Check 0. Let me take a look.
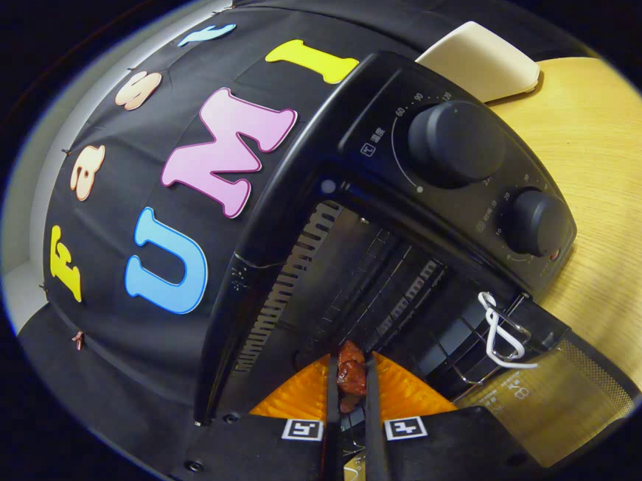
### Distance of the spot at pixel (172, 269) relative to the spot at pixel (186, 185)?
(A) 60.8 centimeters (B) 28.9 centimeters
(B)

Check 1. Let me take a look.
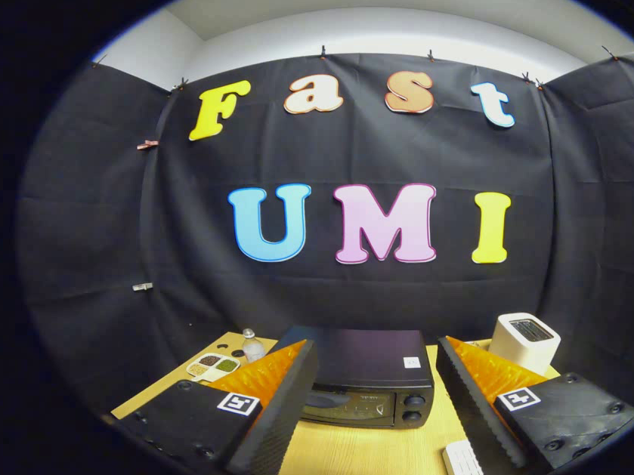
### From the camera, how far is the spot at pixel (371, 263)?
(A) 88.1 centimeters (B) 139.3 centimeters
(A)

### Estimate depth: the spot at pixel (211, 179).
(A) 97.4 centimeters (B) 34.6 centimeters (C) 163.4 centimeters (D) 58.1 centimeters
(A)

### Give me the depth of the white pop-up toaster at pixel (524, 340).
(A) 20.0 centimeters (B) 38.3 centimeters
(B)

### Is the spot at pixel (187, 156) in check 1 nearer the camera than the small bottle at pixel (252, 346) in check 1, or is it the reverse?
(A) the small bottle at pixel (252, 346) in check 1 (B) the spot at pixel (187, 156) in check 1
(A)

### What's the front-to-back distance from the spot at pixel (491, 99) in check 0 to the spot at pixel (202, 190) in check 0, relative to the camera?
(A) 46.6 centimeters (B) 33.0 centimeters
(B)

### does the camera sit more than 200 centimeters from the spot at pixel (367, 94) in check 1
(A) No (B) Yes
(A)

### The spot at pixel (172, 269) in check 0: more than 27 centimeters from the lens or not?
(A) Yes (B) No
(A)

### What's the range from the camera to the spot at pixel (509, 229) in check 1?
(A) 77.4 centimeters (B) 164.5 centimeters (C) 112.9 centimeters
(A)

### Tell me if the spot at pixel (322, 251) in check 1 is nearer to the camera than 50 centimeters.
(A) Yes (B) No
(B)

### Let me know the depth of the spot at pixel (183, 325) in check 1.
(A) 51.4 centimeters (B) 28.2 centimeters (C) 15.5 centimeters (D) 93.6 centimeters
(D)

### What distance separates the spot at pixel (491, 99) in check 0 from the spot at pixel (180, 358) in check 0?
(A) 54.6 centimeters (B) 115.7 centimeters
(B)

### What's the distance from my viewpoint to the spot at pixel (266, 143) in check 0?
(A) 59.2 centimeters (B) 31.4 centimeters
(A)

